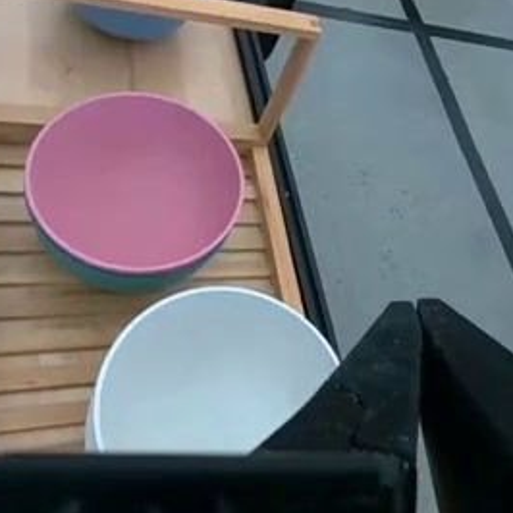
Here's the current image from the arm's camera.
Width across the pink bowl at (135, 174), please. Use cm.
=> 14.8
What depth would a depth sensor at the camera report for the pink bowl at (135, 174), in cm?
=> 48.6
